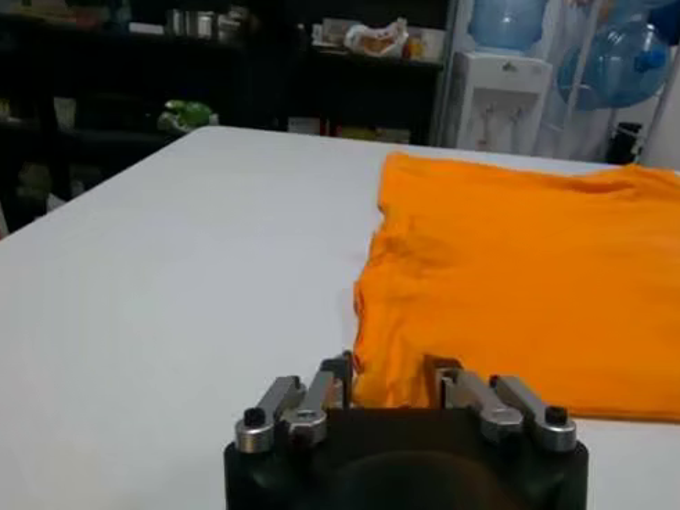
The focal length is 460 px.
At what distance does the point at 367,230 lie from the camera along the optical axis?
38.7cm

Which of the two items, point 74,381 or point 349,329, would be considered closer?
point 74,381

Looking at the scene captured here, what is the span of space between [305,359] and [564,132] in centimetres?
209.6

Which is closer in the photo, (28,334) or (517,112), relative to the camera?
(28,334)

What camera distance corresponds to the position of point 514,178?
0.52 metres

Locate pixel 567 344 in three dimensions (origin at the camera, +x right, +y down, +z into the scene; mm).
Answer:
(130, 51, 251)

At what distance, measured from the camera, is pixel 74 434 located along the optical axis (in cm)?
19.0

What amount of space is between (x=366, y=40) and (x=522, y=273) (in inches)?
58.46

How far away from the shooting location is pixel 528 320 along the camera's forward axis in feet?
0.89

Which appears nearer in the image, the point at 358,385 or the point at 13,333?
the point at 358,385

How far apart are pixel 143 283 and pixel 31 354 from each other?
7.5 cm

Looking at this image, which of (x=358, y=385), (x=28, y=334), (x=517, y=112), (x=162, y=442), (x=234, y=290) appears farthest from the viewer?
(x=517, y=112)

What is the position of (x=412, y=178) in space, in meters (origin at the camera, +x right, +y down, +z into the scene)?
(0.083, -0.087, 0.516)

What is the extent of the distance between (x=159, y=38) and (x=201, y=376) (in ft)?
5.78

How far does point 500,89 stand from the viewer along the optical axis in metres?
1.56

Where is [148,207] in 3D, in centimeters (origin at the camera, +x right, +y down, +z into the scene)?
(-16.4, -4.1, 40.4)

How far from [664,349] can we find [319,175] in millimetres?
365

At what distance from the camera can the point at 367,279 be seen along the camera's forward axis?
293 millimetres

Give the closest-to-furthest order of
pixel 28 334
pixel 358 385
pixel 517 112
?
pixel 358 385 → pixel 28 334 → pixel 517 112

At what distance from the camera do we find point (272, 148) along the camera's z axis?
59.9cm

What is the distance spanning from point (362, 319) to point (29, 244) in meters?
0.24

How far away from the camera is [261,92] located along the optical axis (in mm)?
1312

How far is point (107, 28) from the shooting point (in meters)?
1.71
